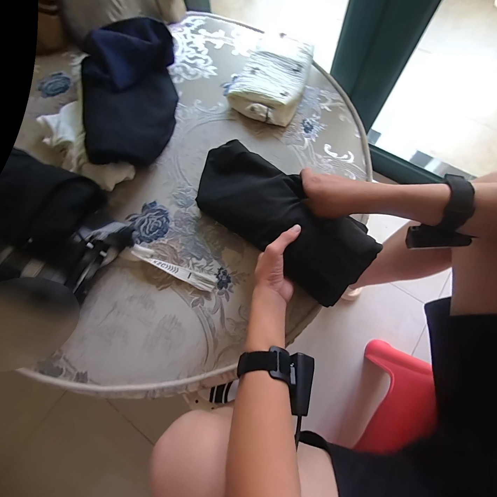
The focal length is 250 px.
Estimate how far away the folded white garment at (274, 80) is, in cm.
51.6
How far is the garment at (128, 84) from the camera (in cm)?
46.1
